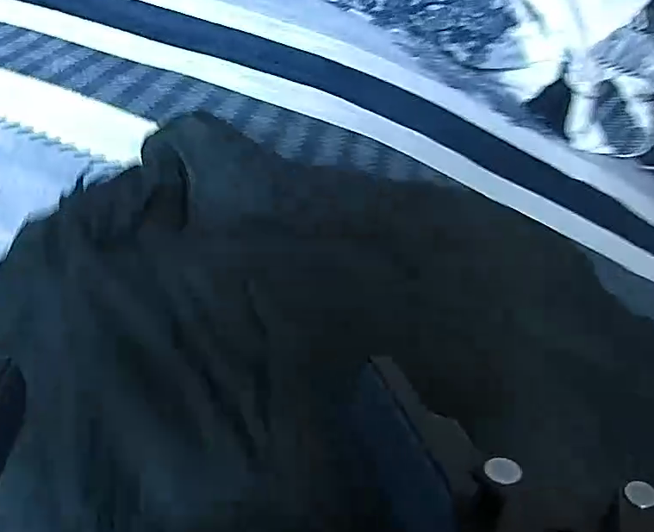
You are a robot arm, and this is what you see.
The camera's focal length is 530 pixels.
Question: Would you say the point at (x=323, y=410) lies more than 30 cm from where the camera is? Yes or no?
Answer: No

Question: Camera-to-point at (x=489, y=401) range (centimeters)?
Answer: 22

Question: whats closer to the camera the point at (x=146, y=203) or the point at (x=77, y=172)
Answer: point at (x=146, y=203)

